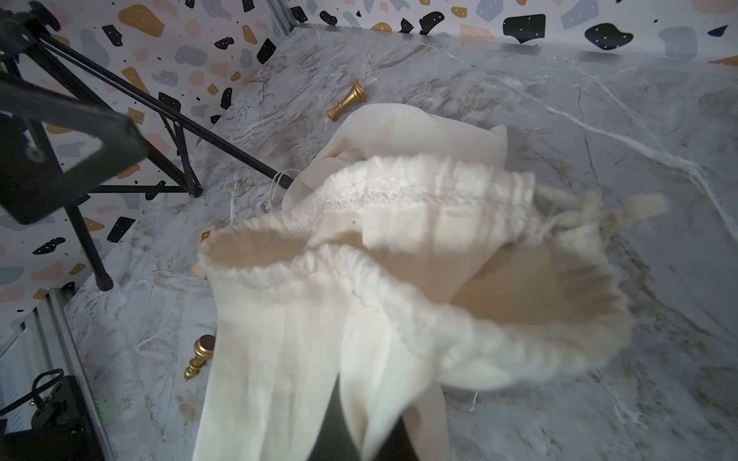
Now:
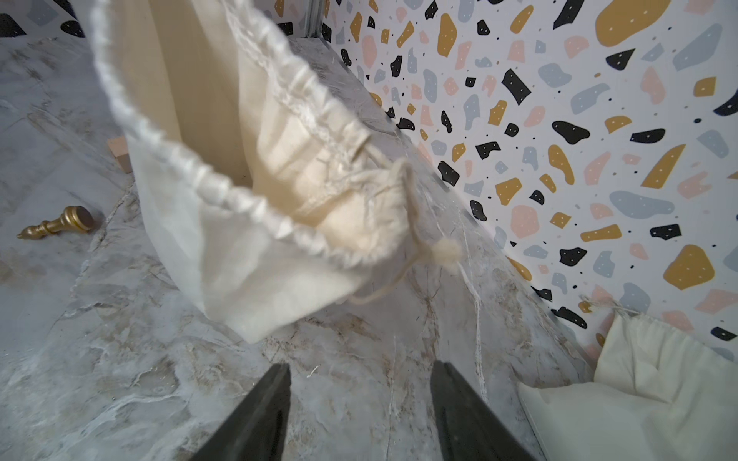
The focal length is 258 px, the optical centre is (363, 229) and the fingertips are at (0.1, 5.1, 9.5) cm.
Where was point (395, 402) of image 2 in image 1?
[624, 402]
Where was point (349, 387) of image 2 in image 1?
[535, 403]
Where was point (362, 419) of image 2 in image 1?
[580, 444]
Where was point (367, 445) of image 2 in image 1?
out of view
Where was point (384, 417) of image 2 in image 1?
[617, 431]
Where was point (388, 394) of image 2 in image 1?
[603, 393]
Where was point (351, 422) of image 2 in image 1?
[564, 453]
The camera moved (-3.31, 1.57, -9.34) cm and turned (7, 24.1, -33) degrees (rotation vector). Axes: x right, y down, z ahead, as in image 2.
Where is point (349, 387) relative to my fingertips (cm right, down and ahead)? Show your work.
In image 1: (535, 403)
Lens distortion: small
With the camera's turn undone = (535, 403) rotated by (-7, -24.1, 33) degrees = (297, 471)
Disparity in y = 471 - 387 = 84 px
Pixels from centre = 471 - 229 = 242 px
Depth = (focal length * move down - pixels from centre * move ahead) / disparity = (258 * 1.57 - 242 * (-9.34)) / 84 = (405.06 - (-2260.28)) / 84 = 2665.34 / 84 = 31.7 cm
Right of the camera: about -1.7 cm
Down from the camera: about 18.1 cm
From the fingertips = (right, down, depth) - fingertips = (-1.7, 18.1, 31.7) - (0.1, 5.1, 9.5) = (-1.8, 13.0, 22.2) cm
Between the fingers? no
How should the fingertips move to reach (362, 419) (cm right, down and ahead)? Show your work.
In image 1: (580, 444)
Lens distortion: small
With the camera's turn undone = (580, 444) rotated by (-7, -24.1, 33) degrees = (312, 523)
Disparity in y = 523 - 419 = 104 px
Pixels from centre = 523 - 229 = 294 px
Depth = (focal length * move down - pixels from centre * move ahead) / disparity = (258 * 1.57 - 294 * (-9.34)) / 104 = (405.06 - (-2745.96)) / 104 = 3151.02 / 104 = 30.3 cm
Right of the camera: about -0.1 cm
Down from the camera: about 20.8 cm
From the fingertips = (right, down, depth) - fingertips = (-0.1, 20.8, 30.3) - (0.1, 5.1, 9.5) = (-0.2, 15.7, 20.8) cm
Between the fingers? no
